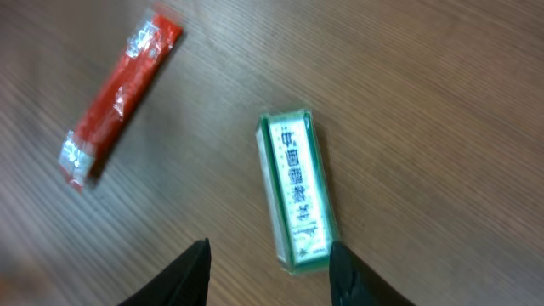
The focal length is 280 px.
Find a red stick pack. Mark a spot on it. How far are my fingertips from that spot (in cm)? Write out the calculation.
Where the fingertips would meet: at (268, 253), depth ≈ 9.5 cm
Red stick pack: at (89, 140), depth ≈ 21.4 cm
Ahead = object depth − fingertip depth = 21.4 − 9.5 = 11.9 cm
Right of the fingertips ≈ -14.0 cm
Down from the fingertips ≈ -4.4 cm
Total distance = √(ahead² + right² + down²) = √(11.9² + (-14.0)² + (-4.4)²) = 18.9 cm
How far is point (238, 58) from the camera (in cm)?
20.7
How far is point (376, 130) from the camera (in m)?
0.184
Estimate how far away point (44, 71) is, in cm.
24.2
